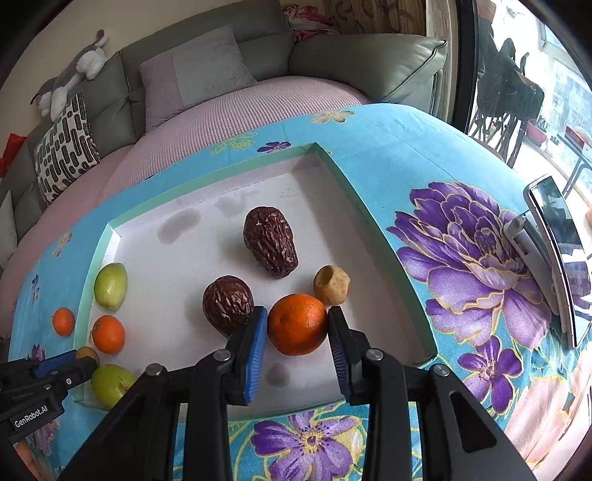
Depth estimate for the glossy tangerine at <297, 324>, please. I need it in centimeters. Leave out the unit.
11.2
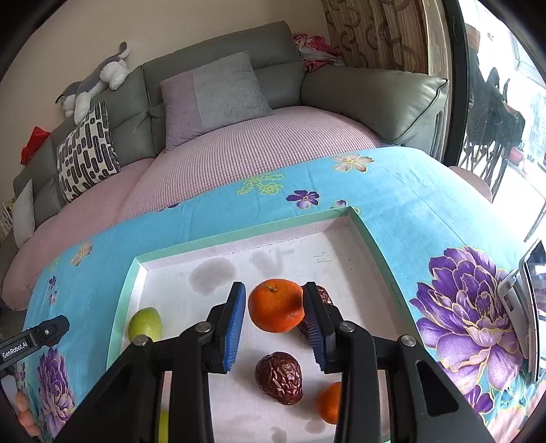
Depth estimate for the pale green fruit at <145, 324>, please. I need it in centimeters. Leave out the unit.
16.6
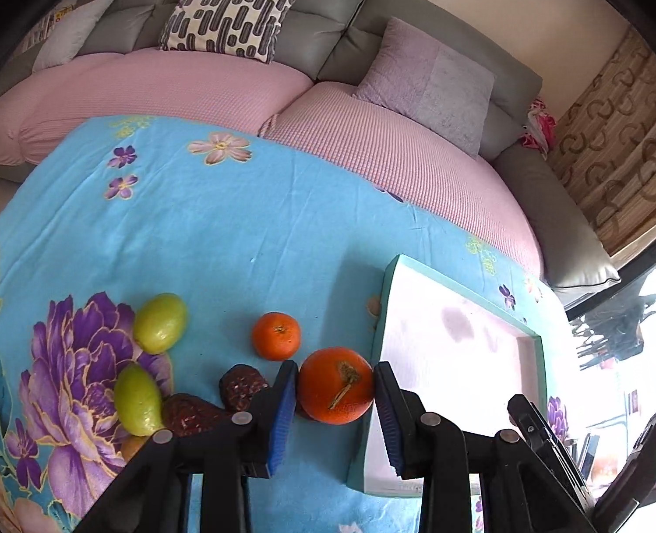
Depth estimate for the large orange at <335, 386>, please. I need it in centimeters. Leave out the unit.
10.0
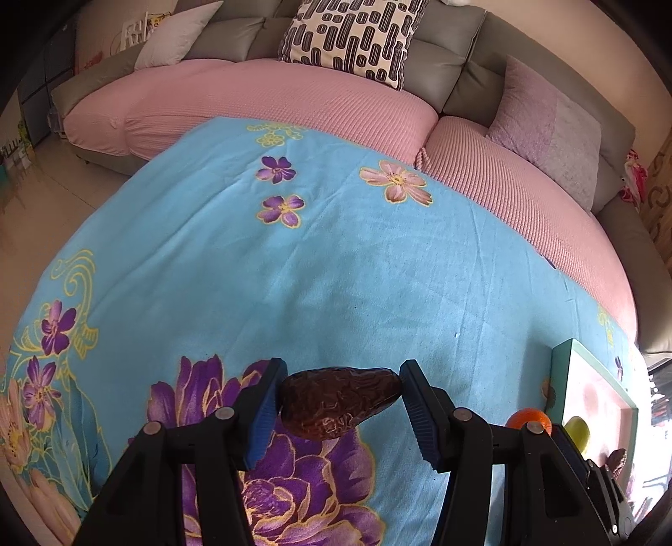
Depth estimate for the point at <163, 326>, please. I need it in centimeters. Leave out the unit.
14.7
